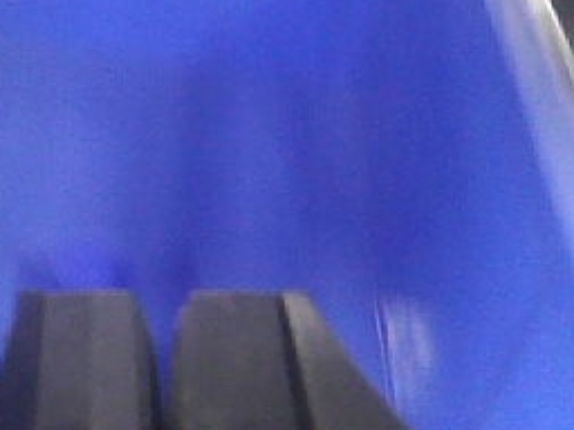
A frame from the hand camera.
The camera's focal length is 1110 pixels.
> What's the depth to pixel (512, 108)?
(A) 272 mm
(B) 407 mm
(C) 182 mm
B
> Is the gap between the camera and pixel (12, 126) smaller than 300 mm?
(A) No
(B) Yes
A
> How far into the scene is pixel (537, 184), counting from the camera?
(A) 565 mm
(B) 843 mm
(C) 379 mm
C
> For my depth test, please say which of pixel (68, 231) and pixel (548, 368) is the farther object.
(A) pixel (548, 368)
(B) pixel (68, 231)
B
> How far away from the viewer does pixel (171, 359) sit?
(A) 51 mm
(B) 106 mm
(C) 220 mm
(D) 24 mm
B
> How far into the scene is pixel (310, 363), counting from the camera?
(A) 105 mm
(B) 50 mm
A
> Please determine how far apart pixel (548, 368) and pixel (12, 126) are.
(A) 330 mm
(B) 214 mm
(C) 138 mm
A
